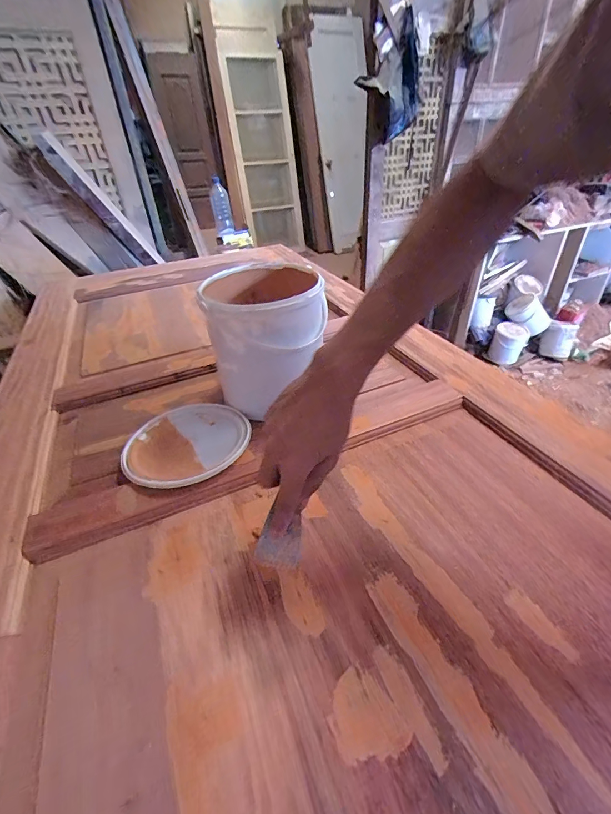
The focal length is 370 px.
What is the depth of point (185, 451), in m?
0.521
